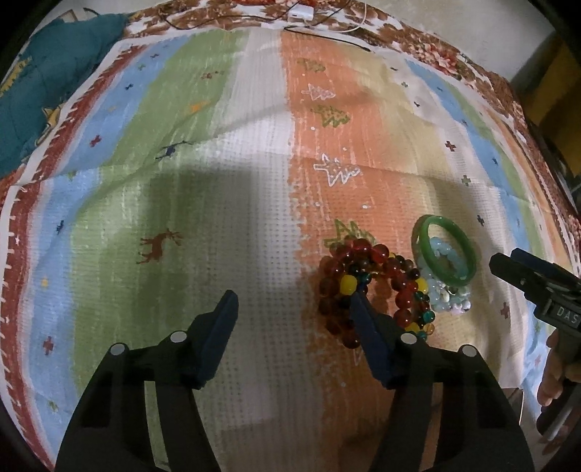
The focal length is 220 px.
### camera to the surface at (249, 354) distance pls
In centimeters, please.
12.2 cm

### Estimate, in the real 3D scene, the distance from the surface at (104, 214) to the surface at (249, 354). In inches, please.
6.1 in

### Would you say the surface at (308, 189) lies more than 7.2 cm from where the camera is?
Yes

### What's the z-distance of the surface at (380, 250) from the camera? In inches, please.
6.2 in

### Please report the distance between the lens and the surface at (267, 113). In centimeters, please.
19.0 cm

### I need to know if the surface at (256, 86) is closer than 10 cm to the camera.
No

